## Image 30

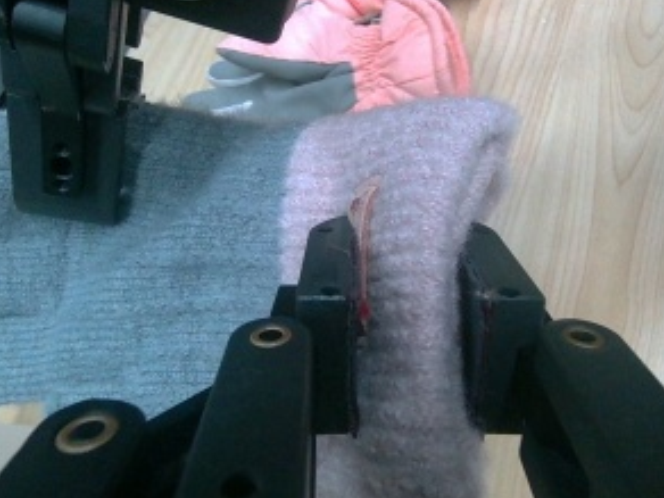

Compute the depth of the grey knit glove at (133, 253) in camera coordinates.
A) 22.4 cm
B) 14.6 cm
B
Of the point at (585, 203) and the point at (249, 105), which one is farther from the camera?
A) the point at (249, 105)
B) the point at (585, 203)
A
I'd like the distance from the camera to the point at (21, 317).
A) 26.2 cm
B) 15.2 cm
B
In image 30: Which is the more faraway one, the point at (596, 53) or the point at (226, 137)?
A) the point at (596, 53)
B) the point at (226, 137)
A
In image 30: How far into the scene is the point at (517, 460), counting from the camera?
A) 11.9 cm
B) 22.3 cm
B
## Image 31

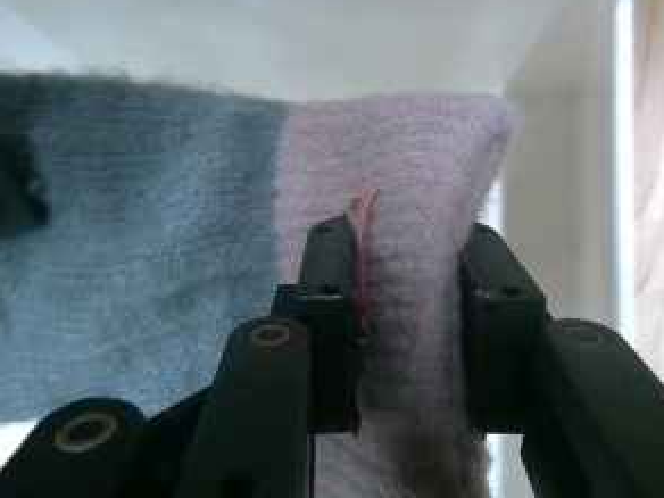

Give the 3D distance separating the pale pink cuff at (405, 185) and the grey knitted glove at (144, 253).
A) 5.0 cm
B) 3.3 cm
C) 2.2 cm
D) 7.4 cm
D
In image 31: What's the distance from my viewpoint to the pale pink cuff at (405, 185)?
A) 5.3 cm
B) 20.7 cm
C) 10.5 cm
C
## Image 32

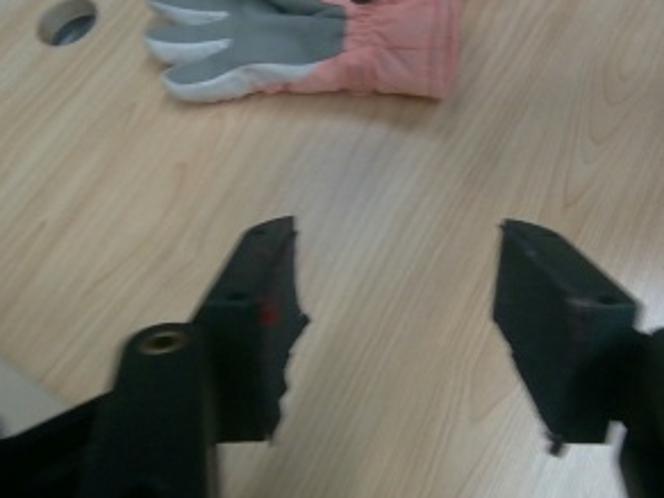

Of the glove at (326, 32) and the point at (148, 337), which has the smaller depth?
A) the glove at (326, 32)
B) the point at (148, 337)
B
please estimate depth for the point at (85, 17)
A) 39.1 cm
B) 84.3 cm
A
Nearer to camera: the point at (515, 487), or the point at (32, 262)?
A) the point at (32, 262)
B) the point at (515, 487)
B
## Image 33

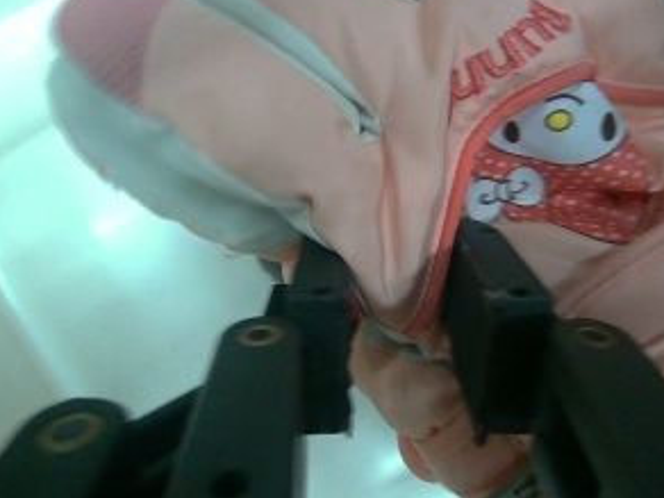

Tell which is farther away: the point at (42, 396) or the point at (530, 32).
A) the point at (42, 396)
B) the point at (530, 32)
A
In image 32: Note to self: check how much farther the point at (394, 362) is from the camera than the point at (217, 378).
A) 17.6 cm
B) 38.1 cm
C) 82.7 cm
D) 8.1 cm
A
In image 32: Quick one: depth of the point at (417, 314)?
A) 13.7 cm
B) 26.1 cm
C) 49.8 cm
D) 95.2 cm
B
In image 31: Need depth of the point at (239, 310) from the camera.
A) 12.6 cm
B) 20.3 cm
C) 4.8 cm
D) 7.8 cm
A
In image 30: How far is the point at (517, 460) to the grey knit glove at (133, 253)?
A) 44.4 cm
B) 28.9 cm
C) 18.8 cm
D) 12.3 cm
C
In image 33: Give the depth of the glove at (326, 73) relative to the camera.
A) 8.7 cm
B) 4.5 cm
A
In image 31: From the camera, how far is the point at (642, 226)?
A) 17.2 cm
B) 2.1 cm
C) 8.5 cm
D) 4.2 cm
A
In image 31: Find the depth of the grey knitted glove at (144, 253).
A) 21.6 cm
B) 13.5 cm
B
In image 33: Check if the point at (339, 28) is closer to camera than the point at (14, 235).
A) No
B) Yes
B
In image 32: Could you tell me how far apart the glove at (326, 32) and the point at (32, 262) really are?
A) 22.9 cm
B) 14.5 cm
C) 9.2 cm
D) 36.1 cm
A
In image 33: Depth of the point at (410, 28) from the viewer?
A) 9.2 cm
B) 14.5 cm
A
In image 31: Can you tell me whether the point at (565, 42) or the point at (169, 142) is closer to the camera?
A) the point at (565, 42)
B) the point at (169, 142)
B
